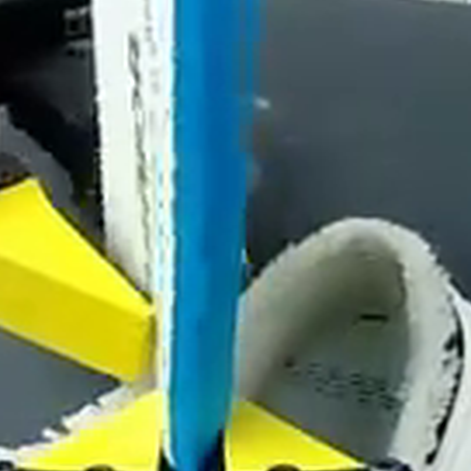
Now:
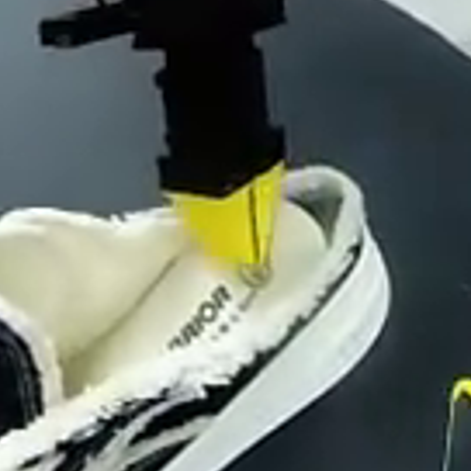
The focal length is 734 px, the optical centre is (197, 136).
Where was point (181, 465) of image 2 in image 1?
out of view
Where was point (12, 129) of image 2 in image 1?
out of view
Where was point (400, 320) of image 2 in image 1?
out of view
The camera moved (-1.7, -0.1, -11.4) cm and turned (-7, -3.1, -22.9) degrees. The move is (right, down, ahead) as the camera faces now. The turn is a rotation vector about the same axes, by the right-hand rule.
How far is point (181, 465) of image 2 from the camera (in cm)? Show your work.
Match in image 1: out of view, so can't triangulate
Depth ≈ 24.6 cm
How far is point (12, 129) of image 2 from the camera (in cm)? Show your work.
Match in image 1: out of view, so can't triangulate
Depth ≈ 48.1 cm
